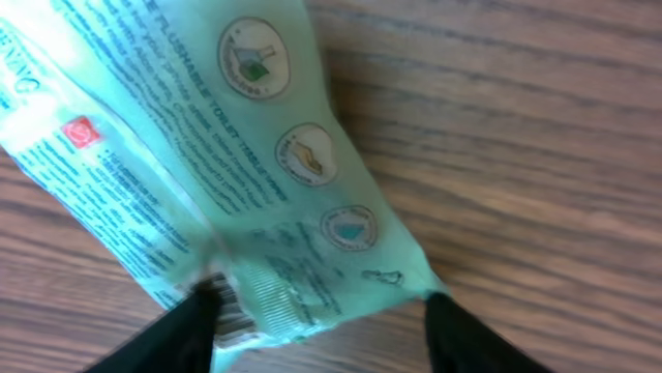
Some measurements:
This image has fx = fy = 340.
Work out how much the end effector should move sideways and vertically to point at the teal packet. Measure in metres. Round it. Return JSON. Use signs: + is right and up. -> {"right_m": -0.03, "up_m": 0.05}
What depth would a depth sensor at the camera report for the teal packet? Measure in metres. Round it. Return JSON. -> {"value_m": 0.07}
